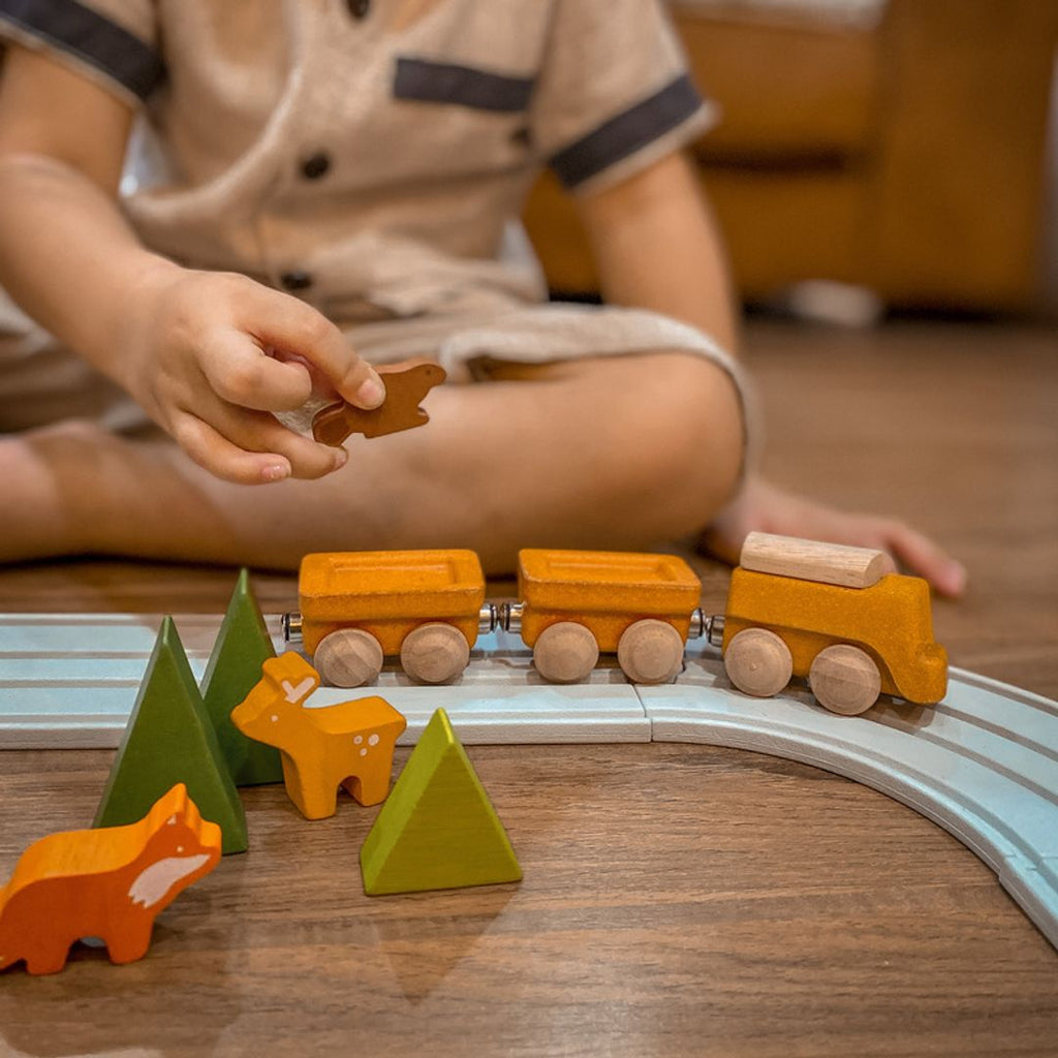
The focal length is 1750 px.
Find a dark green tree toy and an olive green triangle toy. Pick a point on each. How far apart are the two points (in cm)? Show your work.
Dark green tree toy: at (238, 684), depth: about 60.8 cm
Olive green triangle toy: at (170, 750), depth: about 55.8 cm
Gap in the image plane: about 2.2 cm
Depth gap = 60.8 - 55.8 = 5.0 cm
Distance = sqrt(gap in the image plane^2 + depth gap^2) = sqrt(2.2^2 + 5.0^2) = 5.5 cm
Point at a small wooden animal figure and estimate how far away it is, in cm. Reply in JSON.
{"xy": [320, 737], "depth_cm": 58.2}
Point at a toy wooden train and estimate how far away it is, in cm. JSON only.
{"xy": [633, 618], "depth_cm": 66.6}
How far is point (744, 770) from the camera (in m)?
0.63
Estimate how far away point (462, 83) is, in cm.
83.9
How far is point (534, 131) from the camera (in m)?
0.90
